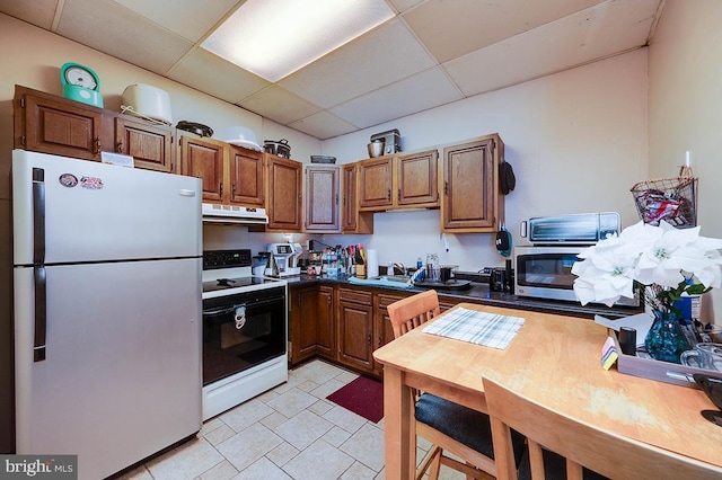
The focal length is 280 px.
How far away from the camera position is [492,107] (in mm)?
2551

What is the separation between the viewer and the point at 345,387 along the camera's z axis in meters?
2.42

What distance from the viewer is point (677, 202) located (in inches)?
41.6

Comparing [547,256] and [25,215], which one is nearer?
[25,215]

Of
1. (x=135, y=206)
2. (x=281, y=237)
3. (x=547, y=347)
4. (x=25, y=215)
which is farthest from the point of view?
(x=281, y=237)

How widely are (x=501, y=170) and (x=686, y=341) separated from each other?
170cm

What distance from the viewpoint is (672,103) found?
1470 mm

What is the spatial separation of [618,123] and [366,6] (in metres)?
1.95

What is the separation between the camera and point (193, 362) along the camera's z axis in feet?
5.90

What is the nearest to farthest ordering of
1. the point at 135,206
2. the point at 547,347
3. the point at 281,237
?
the point at 547,347 → the point at 135,206 → the point at 281,237

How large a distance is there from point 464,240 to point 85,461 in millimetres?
2887

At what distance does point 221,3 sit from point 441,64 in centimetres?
153

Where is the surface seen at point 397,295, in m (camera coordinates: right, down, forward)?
(0.31, 0.47, 2.38)

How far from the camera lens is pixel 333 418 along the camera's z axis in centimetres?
201

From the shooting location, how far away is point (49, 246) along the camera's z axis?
132cm

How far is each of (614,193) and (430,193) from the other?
1.32m

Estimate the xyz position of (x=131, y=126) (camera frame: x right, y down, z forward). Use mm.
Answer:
(-1557, -769, 1917)

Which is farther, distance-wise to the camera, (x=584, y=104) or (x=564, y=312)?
(x=584, y=104)

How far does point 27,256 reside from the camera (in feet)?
4.17

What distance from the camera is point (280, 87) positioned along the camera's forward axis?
2516 mm

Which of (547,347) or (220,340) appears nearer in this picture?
(547,347)

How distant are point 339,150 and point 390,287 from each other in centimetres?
207

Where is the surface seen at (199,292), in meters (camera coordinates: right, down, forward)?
(-1.04, 0.34, 1.82)
